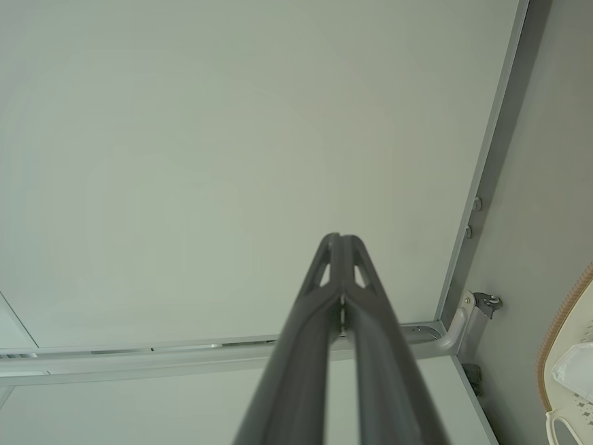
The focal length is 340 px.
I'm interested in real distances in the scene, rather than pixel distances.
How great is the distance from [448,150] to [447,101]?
0.345 ft

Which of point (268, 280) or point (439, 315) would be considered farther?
point (439, 315)

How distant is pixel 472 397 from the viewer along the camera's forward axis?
0.77 meters

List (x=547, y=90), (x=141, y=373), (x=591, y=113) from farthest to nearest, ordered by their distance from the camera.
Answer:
(x=141, y=373) > (x=547, y=90) > (x=591, y=113)

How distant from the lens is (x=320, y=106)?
0.65m

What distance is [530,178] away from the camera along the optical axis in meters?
0.64

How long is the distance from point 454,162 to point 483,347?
0.52 m

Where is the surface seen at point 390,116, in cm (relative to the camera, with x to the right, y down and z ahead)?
(19.2, -21.5, 65.7)

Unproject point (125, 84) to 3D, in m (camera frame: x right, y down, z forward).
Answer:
(-0.309, -0.252, 0.626)

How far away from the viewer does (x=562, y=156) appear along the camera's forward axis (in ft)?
1.81

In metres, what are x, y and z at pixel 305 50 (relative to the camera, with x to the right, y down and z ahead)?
(0.016, -0.313, 0.597)

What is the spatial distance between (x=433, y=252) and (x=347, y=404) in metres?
0.43

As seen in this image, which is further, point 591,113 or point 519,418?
point 519,418

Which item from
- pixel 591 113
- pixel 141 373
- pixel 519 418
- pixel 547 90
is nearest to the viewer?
pixel 591 113

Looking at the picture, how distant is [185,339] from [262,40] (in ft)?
2.68

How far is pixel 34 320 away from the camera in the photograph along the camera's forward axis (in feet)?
3.08

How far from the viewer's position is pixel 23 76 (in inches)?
24.16

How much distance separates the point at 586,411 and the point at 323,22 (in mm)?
726

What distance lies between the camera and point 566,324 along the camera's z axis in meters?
0.41

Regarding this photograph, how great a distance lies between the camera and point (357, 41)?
0.59 m

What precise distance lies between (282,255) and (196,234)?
0.21m

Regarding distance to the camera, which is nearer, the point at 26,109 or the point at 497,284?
the point at 26,109

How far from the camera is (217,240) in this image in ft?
2.66
